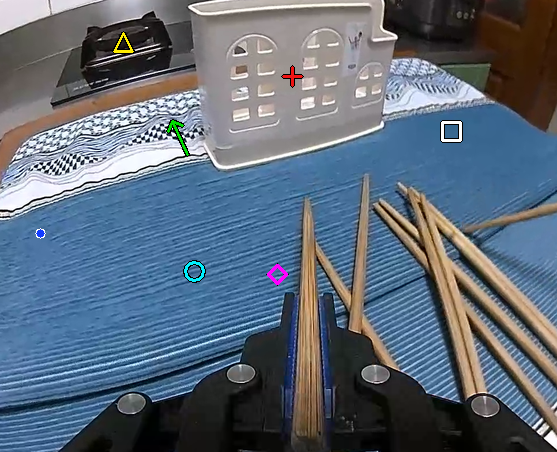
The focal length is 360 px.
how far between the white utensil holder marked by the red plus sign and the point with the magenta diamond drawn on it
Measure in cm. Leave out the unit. 16
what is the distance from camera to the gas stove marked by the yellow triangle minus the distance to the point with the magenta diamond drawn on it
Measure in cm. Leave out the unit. 41
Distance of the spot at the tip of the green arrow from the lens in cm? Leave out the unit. 39
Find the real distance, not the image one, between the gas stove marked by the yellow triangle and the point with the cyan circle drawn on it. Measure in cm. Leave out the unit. 66
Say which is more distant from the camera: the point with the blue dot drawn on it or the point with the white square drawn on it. point with the white square drawn on it
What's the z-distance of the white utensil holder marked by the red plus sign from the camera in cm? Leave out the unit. 28
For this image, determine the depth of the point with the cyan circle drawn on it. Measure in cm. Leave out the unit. 24
